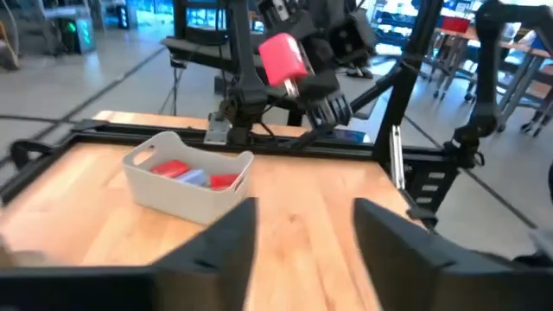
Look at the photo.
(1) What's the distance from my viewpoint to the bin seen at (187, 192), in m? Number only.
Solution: 0.432
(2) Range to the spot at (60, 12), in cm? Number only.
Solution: 385.0
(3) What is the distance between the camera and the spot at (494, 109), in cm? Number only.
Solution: 66.8
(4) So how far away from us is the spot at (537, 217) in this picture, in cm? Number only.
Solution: 219.8
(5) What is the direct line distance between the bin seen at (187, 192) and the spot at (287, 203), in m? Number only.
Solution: 0.199
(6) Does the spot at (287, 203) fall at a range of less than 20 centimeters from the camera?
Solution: No.
